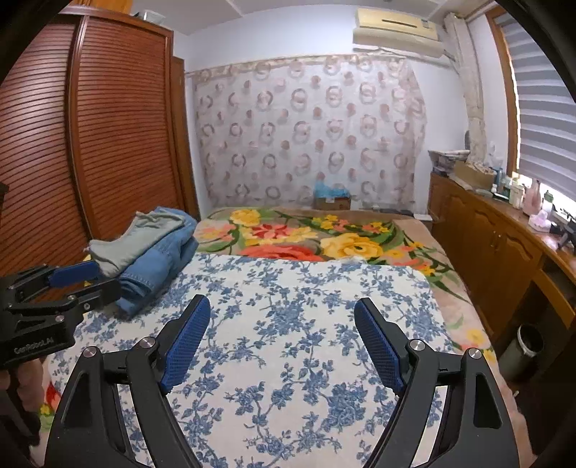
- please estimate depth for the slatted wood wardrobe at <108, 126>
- The camera is separated from the slatted wood wardrobe at <108, 126> by 0.697 meters.
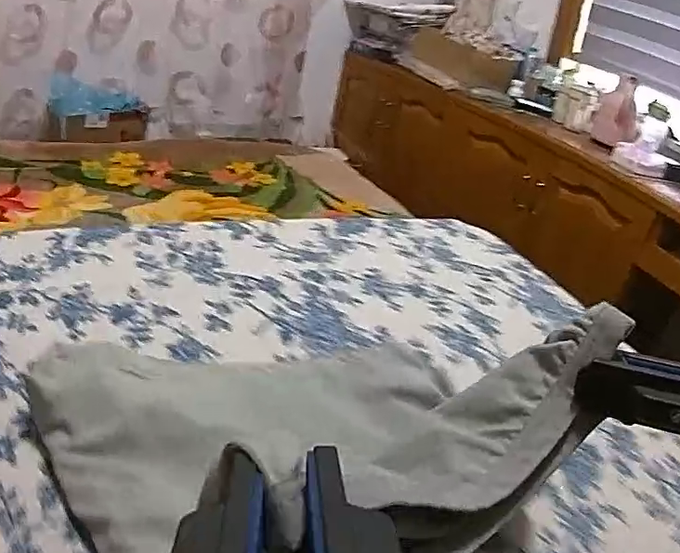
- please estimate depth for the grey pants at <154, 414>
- The camera is separated from the grey pants at <154, 414> by 0.244 meters.
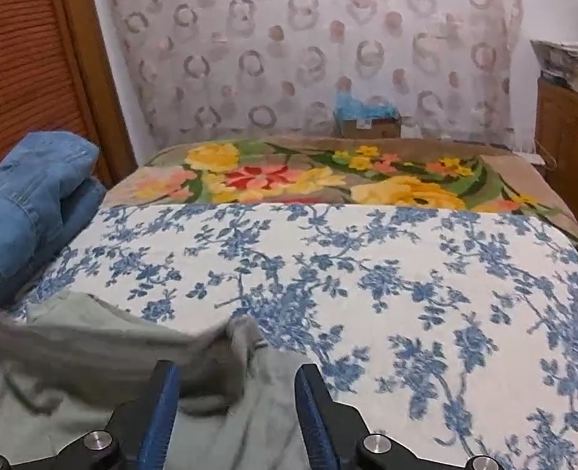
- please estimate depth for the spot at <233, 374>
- The camera is separated from the spot at <233, 374> by 0.183 meters.
